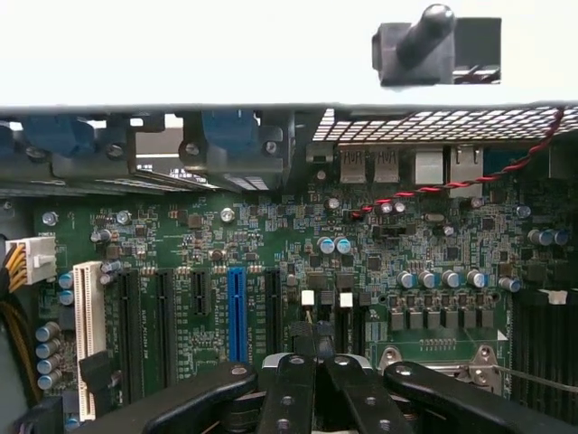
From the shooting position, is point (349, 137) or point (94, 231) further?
point (94, 231)

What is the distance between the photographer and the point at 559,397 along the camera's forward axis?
210mm

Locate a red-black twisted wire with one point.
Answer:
(433,189)

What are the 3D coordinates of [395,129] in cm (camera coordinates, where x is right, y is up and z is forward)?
(4.4, 3.7, 14.5)

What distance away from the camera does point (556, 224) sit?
8.19 inches

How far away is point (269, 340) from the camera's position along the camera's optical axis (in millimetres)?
204

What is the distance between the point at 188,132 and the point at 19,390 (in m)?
0.203

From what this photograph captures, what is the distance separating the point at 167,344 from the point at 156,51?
18.6 cm

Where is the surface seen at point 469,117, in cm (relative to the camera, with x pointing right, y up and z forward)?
(6.5, 3.7, 12.7)

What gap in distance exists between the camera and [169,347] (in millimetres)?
204

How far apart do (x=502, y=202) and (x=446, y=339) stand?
3.42 inches

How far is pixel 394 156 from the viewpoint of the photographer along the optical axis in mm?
188

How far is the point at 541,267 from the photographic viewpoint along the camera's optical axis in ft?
0.666

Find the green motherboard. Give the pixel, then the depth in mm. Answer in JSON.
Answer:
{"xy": [272, 225], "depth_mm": 205}

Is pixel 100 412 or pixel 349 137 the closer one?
pixel 349 137

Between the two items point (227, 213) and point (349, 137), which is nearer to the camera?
point (349, 137)

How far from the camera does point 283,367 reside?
0.338ft

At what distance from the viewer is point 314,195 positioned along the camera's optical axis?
204 millimetres

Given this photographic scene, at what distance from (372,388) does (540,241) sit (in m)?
0.168
